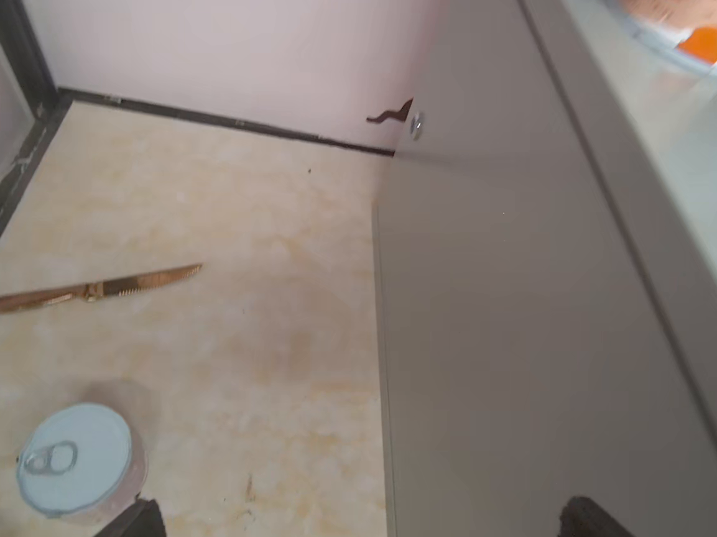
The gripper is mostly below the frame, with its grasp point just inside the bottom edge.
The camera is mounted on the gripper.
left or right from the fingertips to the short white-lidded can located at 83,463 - left
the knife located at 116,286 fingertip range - 43.7 cm
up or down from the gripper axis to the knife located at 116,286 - down
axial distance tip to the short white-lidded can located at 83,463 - 16.2 cm
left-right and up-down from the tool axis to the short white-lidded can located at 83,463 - left: 19.9 cm, then down: 15.9 cm
